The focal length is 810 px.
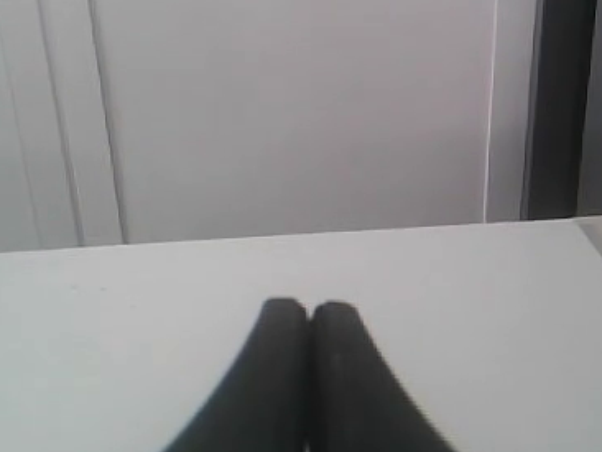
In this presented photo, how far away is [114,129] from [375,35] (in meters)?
0.365

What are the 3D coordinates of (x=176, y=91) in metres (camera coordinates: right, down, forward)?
(-0.162, -0.176, 1.046)

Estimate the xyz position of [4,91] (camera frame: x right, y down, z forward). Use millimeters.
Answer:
(-380, -173, 1036)

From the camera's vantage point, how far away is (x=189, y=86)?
1.044m

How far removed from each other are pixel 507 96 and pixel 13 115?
0.650 meters

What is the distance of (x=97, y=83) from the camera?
1.037 m

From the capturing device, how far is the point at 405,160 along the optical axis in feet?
3.640

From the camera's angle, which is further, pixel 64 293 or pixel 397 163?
pixel 397 163

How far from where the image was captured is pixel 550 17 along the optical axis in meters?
0.999

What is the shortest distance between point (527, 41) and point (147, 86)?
0.498 m

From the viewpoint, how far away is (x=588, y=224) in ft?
2.416

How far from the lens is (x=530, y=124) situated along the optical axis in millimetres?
1076

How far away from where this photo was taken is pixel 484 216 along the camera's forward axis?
114.5cm

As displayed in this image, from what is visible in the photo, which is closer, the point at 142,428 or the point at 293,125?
the point at 142,428

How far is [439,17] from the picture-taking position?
1019 mm

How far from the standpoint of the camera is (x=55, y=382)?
0.574 m

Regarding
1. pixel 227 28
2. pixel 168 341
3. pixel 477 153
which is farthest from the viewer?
pixel 477 153

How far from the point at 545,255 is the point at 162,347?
1.061 feet

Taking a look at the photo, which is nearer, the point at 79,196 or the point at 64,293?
the point at 64,293

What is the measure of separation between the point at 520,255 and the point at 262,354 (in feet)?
2.019

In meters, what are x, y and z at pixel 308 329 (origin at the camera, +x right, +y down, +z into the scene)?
(0.001, 0.013, 0.107)

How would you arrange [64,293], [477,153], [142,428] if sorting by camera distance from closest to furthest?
[142,428], [64,293], [477,153]

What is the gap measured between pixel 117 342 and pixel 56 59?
0.536m
